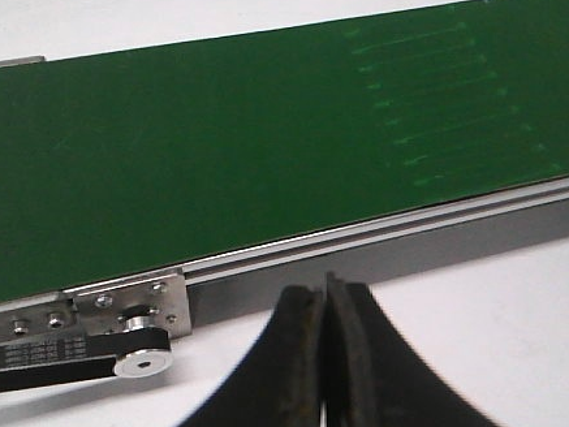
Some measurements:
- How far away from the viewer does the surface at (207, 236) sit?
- 31.1 cm.
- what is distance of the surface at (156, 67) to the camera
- 37.3 cm.
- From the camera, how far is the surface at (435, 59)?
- 38.2 cm.
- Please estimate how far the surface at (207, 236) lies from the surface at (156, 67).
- 12.0 cm.
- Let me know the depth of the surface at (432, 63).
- 38.0 cm.
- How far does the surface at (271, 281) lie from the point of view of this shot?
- 37.2 cm.
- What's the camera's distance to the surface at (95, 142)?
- 34.2 cm.
